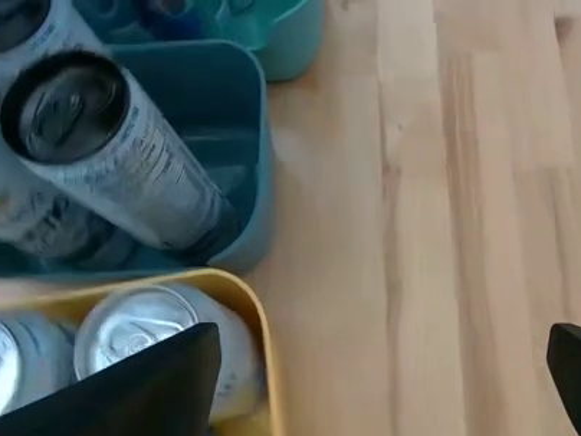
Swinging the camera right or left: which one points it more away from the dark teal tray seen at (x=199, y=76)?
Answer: right
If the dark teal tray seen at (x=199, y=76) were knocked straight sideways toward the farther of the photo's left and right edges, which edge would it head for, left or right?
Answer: right
